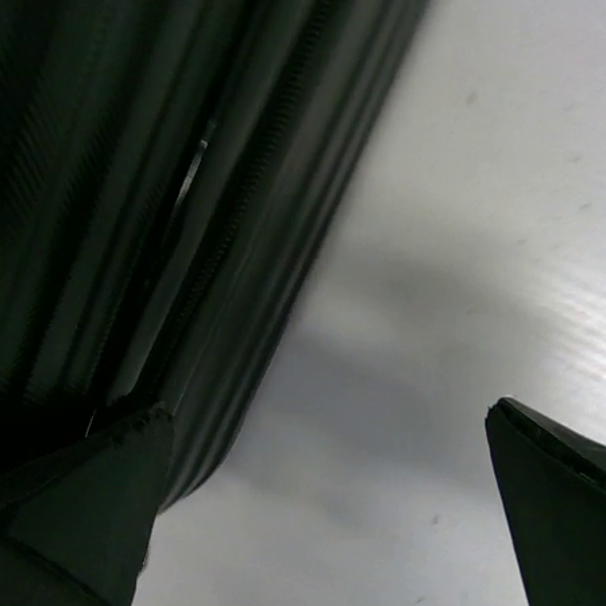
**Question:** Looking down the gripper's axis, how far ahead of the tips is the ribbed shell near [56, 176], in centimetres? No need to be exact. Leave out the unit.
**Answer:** 1

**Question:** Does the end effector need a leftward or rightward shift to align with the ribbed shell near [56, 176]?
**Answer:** left

